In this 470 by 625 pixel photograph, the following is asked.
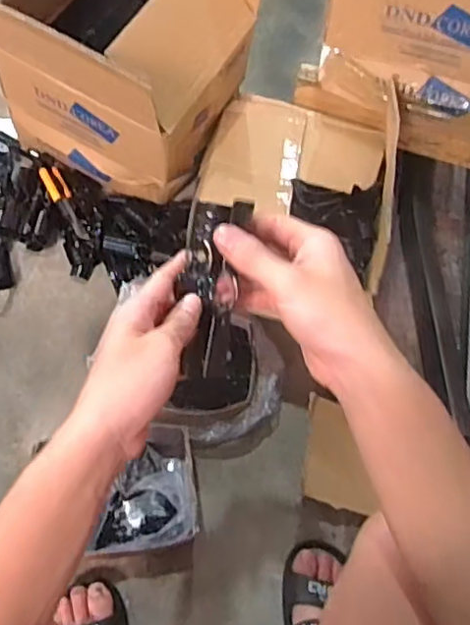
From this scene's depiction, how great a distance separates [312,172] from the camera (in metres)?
1.008

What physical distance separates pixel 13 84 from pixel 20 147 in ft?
0.575

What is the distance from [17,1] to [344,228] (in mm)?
562

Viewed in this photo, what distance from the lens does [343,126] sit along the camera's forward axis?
3.451ft

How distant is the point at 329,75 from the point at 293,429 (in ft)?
1.840

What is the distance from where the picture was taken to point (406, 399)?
40.2cm

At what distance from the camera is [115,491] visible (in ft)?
2.963

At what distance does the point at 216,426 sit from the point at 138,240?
351mm

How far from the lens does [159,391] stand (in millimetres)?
403

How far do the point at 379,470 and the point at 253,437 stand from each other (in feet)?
1.728

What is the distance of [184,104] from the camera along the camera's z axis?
34.67 inches

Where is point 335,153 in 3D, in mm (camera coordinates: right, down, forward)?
(163, -258, 1022)

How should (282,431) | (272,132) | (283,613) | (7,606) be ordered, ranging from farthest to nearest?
(272,132)
(282,431)
(283,613)
(7,606)

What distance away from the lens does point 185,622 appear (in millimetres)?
842

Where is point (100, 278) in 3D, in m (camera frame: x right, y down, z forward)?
(-0.218, -0.055, 1.015)

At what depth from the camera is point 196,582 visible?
86.4 centimetres

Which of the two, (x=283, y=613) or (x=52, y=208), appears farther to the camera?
(x=52, y=208)

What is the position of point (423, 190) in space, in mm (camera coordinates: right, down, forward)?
(329, -215, 1113)

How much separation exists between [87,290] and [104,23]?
0.431 meters

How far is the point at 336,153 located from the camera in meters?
1.022

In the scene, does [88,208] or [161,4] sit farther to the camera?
[88,208]

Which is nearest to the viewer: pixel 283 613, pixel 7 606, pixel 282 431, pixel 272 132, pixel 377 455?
pixel 7 606

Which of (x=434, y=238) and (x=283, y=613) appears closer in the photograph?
(x=283, y=613)
